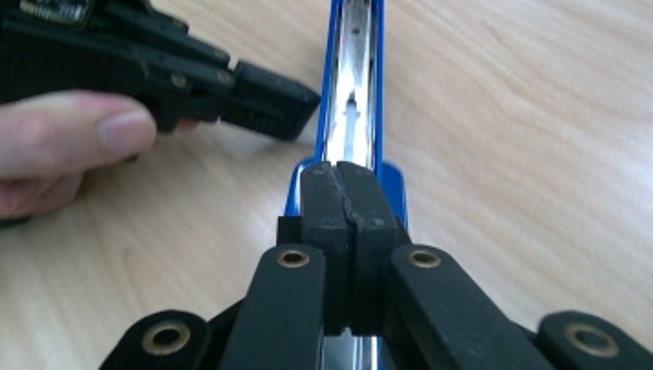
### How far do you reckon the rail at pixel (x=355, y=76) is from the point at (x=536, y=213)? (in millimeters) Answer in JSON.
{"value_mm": 96}

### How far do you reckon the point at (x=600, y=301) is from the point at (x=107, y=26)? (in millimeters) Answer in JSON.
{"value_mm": 209}

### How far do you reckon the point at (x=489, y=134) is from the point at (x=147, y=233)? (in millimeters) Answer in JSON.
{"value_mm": 165}

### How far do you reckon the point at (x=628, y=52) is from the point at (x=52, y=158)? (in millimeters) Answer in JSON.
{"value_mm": 271}

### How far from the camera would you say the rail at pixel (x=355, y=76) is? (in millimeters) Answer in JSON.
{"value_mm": 168}

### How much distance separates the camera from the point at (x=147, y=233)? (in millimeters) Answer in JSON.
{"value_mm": 172}

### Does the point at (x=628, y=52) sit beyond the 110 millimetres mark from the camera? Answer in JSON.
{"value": true}

